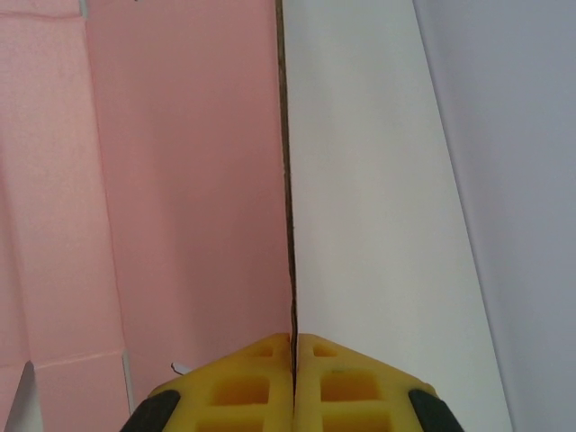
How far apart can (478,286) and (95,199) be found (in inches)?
17.96

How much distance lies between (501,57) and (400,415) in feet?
1.787

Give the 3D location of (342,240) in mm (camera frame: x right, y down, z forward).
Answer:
(47, 22, 314)

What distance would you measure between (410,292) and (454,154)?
234mm

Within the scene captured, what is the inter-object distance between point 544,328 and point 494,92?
33.3cm

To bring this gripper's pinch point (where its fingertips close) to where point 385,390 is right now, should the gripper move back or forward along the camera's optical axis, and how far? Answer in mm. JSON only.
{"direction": "back", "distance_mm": 29}

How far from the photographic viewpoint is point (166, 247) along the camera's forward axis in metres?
0.211

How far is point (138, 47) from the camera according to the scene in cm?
21.4

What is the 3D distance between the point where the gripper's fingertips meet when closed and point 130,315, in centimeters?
14.2

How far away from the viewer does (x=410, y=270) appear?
0.372m

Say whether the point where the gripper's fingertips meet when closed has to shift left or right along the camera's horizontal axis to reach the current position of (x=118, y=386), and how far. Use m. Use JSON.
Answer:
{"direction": "left", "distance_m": 0.095}

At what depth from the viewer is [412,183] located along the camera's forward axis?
1.319 feet

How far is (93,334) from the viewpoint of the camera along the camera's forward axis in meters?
0.190

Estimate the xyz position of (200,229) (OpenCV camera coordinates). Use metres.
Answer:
(-0.055, 0.008, 0.217)

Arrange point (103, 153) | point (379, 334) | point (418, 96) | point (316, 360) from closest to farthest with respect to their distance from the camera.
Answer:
1. point (316, 360)
2. point (103, 153)
3. point (379, 334)
4. point (418, 96)

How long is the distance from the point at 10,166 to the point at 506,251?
1.822ft

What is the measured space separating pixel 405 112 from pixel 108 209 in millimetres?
347

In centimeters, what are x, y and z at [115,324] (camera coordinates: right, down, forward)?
(-9.8, 6.1, 19.6)

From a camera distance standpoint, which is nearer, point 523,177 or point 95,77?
point 95,77

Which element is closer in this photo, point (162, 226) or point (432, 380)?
point (162, 226)

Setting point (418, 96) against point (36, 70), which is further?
point (418, 96)

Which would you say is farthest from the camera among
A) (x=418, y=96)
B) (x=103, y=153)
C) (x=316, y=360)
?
(x=418, y=96)

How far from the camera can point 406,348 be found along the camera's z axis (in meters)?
0.347

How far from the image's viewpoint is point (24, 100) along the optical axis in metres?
0.188

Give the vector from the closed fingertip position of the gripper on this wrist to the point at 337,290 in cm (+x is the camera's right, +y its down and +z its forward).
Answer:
(3.9, 2.8, 20.7)

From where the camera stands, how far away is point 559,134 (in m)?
0.431

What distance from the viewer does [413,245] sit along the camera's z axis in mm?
383
